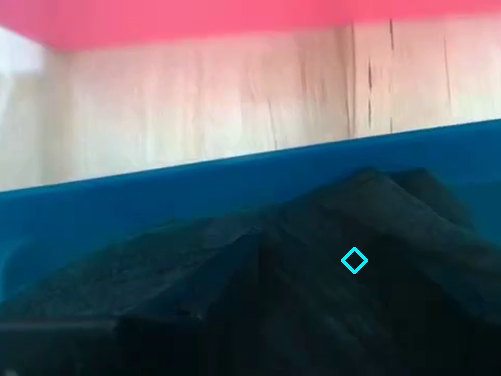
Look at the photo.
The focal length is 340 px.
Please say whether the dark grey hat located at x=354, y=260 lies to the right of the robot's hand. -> Yep
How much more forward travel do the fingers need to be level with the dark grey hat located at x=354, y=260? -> 0.7in
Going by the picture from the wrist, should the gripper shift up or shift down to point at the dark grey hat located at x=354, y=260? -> Down
